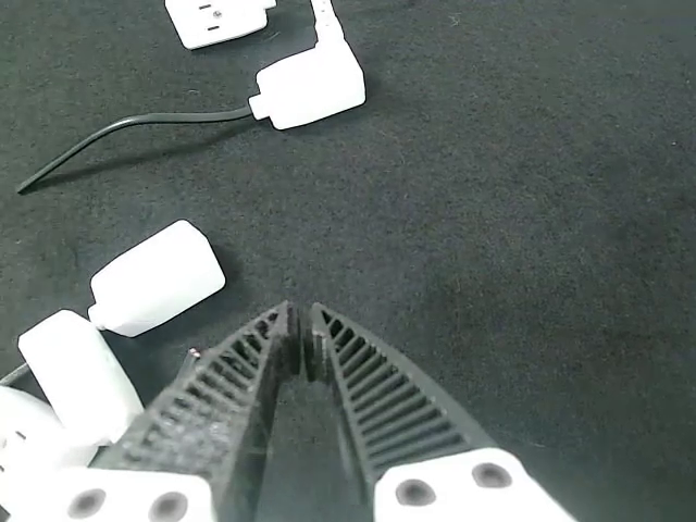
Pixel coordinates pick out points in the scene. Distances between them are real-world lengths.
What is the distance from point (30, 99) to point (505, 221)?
26.5 centimetres

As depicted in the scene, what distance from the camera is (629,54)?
24.3cm

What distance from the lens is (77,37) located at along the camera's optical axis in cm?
29.8

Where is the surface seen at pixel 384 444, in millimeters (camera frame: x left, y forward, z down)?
(-8, 87, 34)

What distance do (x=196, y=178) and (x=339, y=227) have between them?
7.7 cm

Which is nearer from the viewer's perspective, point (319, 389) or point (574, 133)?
point (319, 389)

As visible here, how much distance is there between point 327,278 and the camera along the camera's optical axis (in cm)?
21.1

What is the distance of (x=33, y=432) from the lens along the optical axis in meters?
0.17

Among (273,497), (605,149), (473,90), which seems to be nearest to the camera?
(273,497)

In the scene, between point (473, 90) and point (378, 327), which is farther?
point (473, 90)

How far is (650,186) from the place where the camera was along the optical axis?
0.21 m

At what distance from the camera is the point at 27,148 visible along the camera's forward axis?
0.26 meters

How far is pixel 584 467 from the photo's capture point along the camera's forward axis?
0.17 m

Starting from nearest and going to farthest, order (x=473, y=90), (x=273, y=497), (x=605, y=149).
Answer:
1. (x=273, y=497)
2. (x=605, y=149)
3. (x=473, y=90)

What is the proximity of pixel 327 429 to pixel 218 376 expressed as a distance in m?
0.10

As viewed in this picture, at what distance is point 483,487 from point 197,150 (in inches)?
8.52

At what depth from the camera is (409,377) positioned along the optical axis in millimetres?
101

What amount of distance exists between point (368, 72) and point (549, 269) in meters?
0.14

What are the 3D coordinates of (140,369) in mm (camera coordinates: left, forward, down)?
(82, 204, 48)

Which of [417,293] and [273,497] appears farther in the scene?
[417,293]

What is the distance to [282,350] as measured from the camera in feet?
0.38

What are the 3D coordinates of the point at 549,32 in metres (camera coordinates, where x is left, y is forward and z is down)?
(-0.107, 0.255, -0.114)

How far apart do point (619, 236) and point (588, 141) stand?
0.158ft
